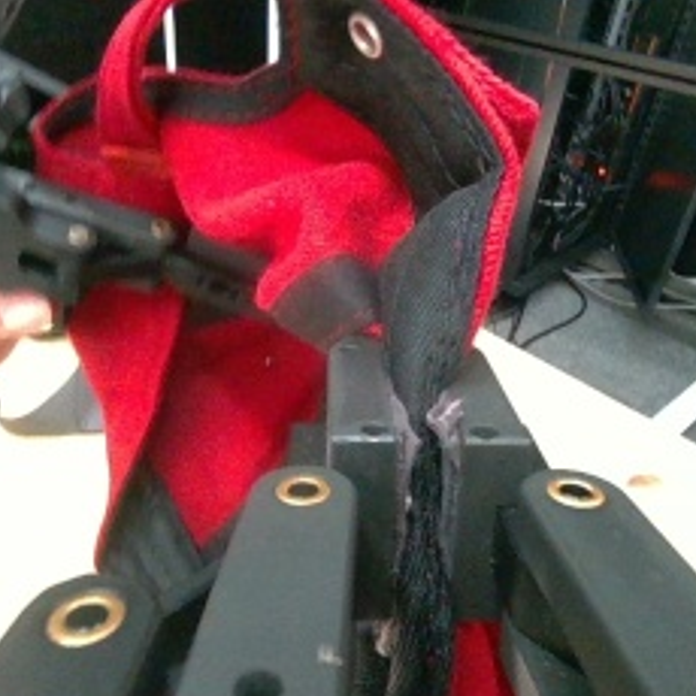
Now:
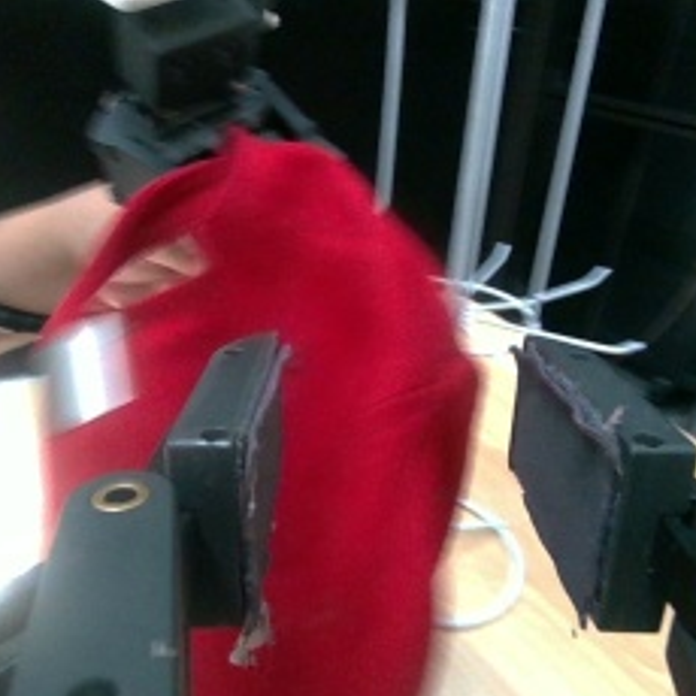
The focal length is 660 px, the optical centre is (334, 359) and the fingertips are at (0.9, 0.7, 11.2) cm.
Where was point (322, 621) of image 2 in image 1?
out of view
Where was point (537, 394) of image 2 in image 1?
[377, 595]
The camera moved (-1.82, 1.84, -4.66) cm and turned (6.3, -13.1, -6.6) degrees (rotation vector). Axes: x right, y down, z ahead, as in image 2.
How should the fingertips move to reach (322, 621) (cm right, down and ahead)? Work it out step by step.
Match in image 1: out of view, so can't triangulate
Estimated depth ≈ 15.3 cm
Right of the camera = (x − centre x) × depth / focal length = (322 − 334) × 15.3 / 660 = -0.3 cm
Down from the camera = (y − centre y) × depth / focal length = (621 − 359) × 15.3 / 660 = 6.1 cm
Offset = (right, down, depth) − fingertips = (-0.3, 6.1, 15.3) − (0.9, 0.7, 11.2) = (-1.2, 5.4, 4.1) cm
Is that point where the fingertips would close? no
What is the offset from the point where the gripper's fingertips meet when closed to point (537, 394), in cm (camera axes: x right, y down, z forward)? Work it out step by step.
Match in image 1: (377, 595)
Lens distortion: small
With the camera's turn undone = (377, 595) rotated by (-6.3, 13.1, 6.6) degrees = (504, 705)
Parallax in y = 705 − 394 = 311 px
Pixels from centre = 705 − 359 = 346 px
Depth = (focal length × move down − pixels from centre × move ahead) / parallax = (660 × 1.84 − 346 × (-4.66)) / 311 = (1214.4 − (-1612.36)) / 311 = 2826.76 / 311 = 9.1 cm
Right of the camera = (x − centre x) × depth / focal length = (537 − 334) × 9.1 / 660 = 2.8 cm
Down from the camera = (y − centre y) × depth / focal length = (394 − 359) × 9.1 / 660 = 0.5 cm
Offset = (right, down, depth) − fingertips = (2.8, 0.5, 9.1) − (0.9, 0.7, 11.2) = (1.9, -0.2, -2.1) cm
Is that point where the fingertips would close? yes
